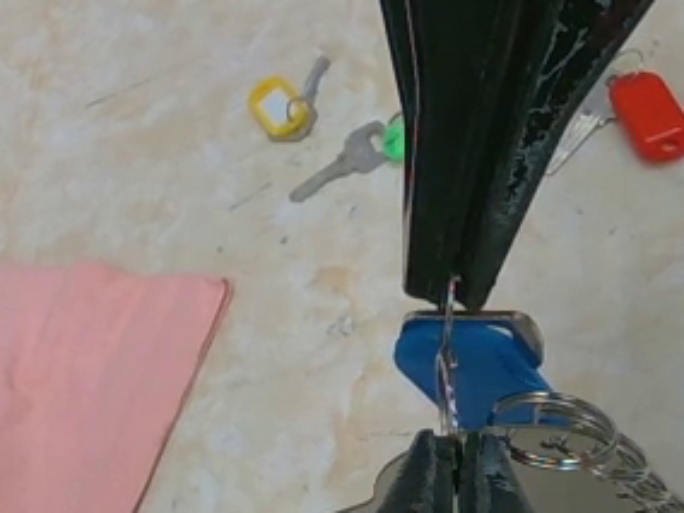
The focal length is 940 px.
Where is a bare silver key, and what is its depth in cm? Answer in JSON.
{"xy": [360, 157], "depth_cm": 41.7}
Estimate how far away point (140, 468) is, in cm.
38.1
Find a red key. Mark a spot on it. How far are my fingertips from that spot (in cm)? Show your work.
Where the fingertips would meet: at (461, 462), depth ≈ 14.9 cm
Red key: at (649, 111), depth ≈ 35.5 cm
Forward = object depth − fingertip depth = 35.5 − 14.9 = 20.6 cm
Right of the fingertips ≈ 7.2 cm
Down from the fingertips ≈ -10.5 cm
Distance = √(forward² + right² + down²) = √(20.6² + 7.2² + (-10.5)²) = 24.2 cm
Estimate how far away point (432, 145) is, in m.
0.13
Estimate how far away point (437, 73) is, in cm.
11.9
